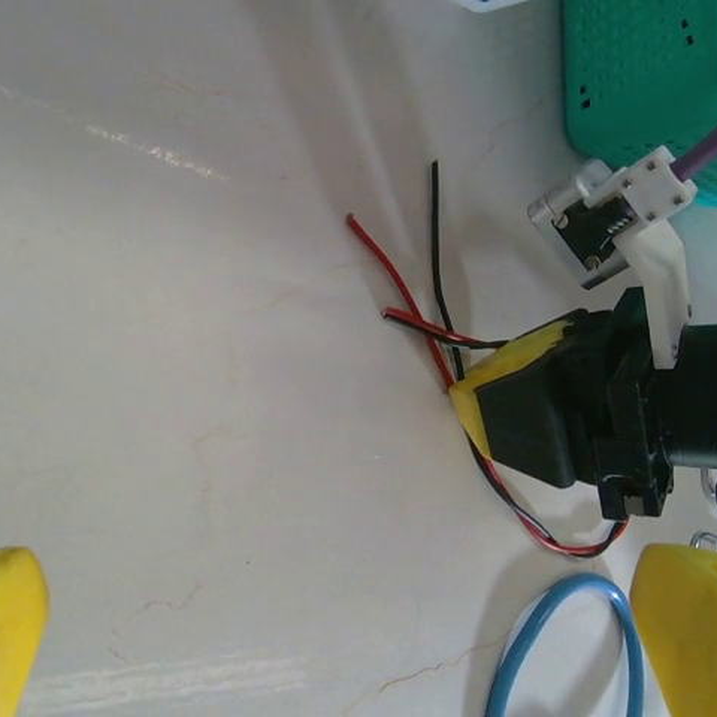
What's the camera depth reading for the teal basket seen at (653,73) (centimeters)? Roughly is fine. 31
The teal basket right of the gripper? Yes.
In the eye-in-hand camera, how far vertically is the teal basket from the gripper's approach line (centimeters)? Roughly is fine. up 7
